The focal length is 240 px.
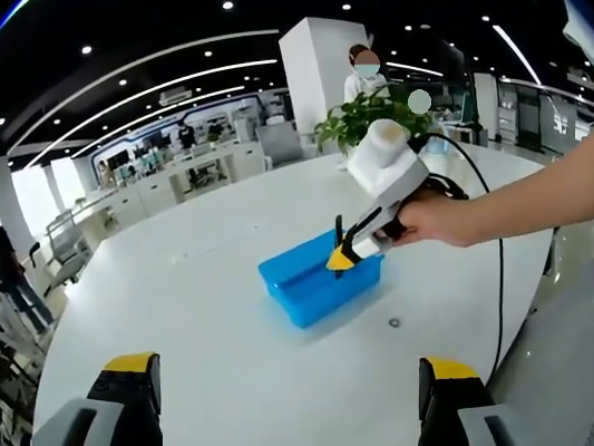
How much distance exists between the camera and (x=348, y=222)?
555 mm

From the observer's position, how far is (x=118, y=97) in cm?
316.9

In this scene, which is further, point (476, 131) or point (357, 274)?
point (476, 131)

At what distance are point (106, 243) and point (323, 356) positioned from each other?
3.455 ft

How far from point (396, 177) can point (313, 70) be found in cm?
342.3

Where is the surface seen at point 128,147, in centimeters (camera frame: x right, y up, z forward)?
(-381.7, 182.9, 418.7)

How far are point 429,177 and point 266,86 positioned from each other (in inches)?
230.36

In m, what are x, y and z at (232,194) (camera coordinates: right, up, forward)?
(-0.265, 0.120, 0.941)

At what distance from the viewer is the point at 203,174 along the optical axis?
4441mm

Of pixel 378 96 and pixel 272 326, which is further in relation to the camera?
pixel 378 96

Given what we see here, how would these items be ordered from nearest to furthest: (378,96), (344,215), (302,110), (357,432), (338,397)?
(357,432) → (338,397) → (344,215) → (378,96) → (302,110)

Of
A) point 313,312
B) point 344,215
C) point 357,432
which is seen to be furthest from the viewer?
point 344,215

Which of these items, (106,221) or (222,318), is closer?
(222,318)

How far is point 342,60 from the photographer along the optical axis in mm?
2791

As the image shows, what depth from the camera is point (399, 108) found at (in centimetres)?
61.6

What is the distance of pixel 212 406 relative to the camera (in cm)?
20.8

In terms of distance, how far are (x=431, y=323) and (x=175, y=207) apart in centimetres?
105.6

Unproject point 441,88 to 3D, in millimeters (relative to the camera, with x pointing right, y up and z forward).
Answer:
(3668, 3511, 4436)

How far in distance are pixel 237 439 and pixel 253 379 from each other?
3.35 inches

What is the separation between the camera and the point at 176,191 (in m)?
2.543

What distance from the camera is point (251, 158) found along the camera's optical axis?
273.8 centimetres

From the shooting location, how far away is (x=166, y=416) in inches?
7.44

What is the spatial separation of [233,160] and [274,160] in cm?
52.0
